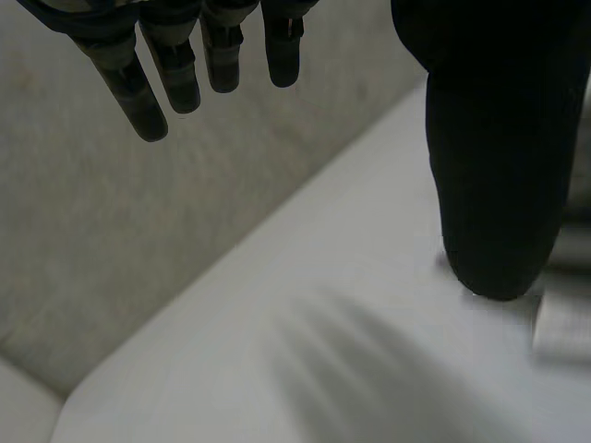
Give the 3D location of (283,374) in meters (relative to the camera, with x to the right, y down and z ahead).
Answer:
(-0.011, 0.129, 0.310)

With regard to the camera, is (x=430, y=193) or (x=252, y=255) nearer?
(x=430, y=193)

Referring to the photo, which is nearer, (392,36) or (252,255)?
(252,255)

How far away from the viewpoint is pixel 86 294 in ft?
1.973

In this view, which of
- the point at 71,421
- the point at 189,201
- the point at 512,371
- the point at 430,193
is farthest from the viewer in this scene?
the point at 189,201

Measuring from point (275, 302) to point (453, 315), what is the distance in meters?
0.218

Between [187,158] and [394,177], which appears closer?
[394,177]

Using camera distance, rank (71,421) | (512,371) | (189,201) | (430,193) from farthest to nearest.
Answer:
(189,201), (71,421), (430,193), (512,371)

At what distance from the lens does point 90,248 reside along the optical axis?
0.594m

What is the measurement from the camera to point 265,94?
66.1cm

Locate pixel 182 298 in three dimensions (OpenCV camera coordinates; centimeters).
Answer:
(-19.8, 12.9, 63.0)

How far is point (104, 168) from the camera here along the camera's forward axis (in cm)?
58.3

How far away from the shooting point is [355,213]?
0.473 meters

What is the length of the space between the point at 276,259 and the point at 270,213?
195mm

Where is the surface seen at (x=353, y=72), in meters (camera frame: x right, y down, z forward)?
(0.113, -0.303, 0.718)

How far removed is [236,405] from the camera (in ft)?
1.040

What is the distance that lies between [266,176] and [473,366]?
52.9 centimetres

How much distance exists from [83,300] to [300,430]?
50.1 centimetres

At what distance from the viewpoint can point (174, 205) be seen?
2.070 ft

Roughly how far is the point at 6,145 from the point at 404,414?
630 millimetres

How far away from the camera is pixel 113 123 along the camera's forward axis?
57.8 centimetres

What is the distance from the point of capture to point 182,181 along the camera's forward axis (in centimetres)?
63.0

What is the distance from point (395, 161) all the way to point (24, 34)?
0.565m
